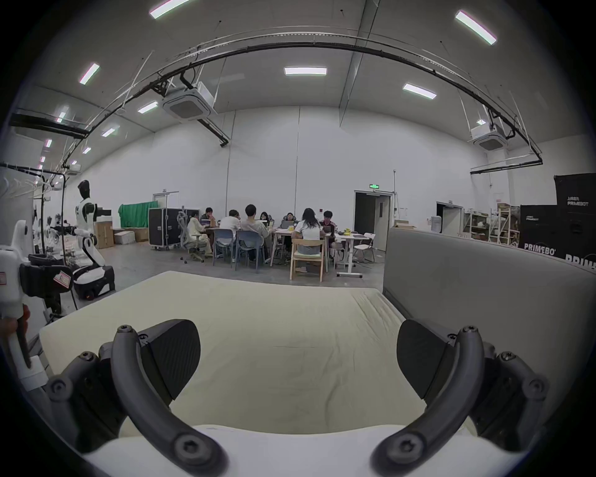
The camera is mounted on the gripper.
(1) Taking pixel column 242, row 265 as the reference, how far behind it is pixel column 354, row 143 in depth? Report lengths in m. Digits only.
Solution: 2.0
(2) From pixel column 380, row 300, how far is pixel column 354, row 143? Report lengths in m. Digits only.
Solution: 6.2
(3) How far would I have to move to get from pixel column 171, row 310 to pixel column 192, row 379 in a straight line? Report lengths in m. Digits only.
Solution: 0.6
(4) Pixel column 171, row 310 nearer to the lens than pixel column 192, row 379?
Solution: nope
